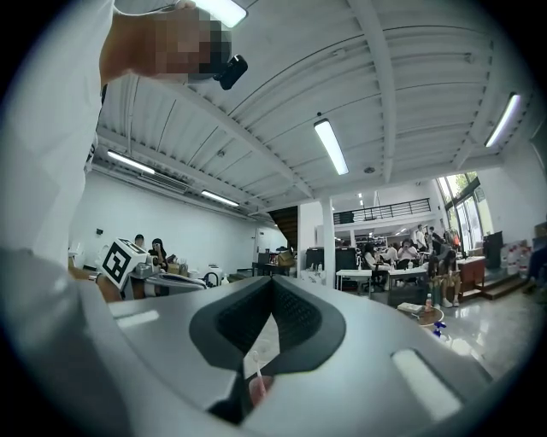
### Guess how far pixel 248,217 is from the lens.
5.12 metres

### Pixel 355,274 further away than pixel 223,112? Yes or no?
Yes

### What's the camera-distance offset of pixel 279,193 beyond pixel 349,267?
1.05 metres

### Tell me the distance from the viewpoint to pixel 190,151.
2.13 metres

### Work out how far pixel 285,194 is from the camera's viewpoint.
3.89 metres

